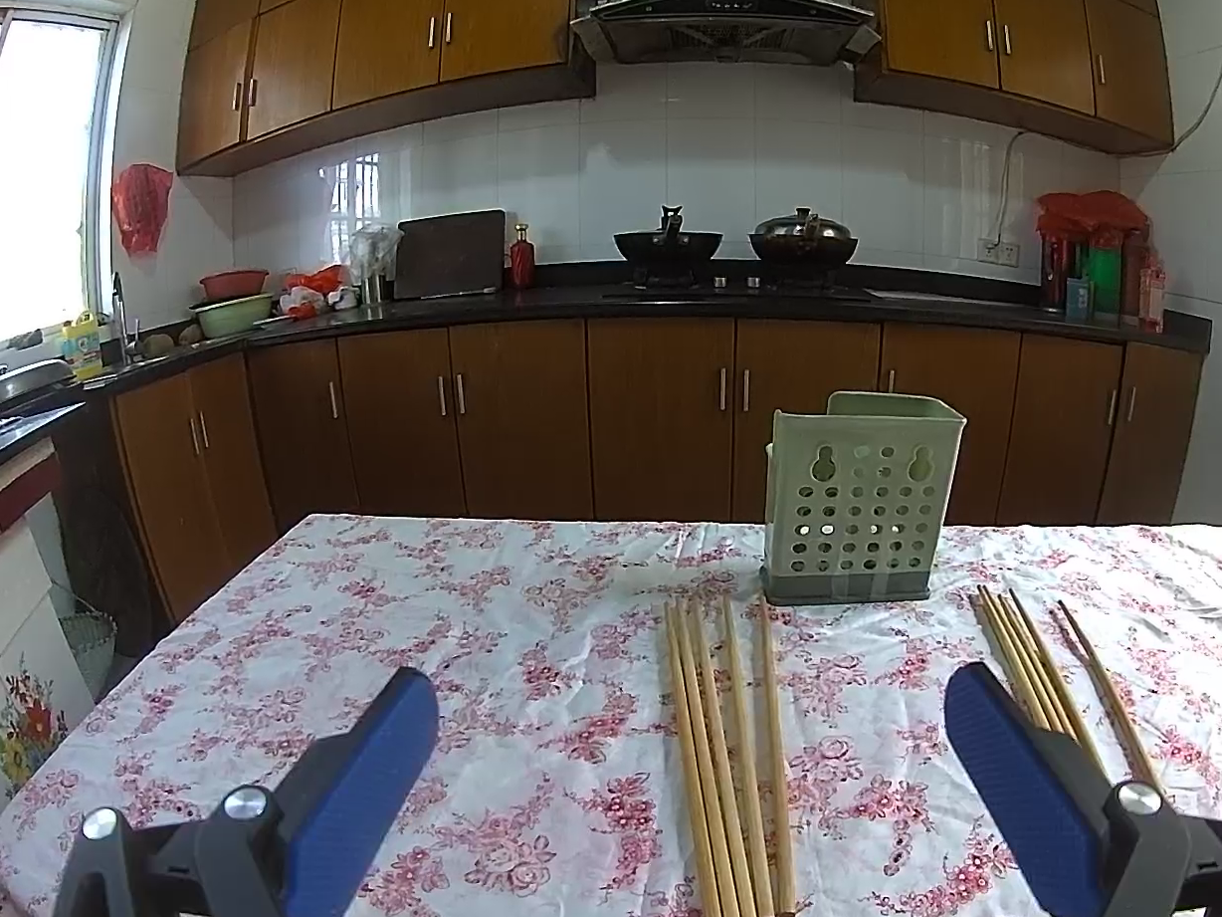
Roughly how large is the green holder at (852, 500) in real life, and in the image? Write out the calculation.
Physical size ≈ 15.7 cm
Opposite edges: (857, 603), (869, 391)
Size in pixels = √((869 - 857)² + (603 - 391)²) = 212 px
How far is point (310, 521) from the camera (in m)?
0.548
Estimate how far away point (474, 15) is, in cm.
129.8
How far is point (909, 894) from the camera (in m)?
0.211
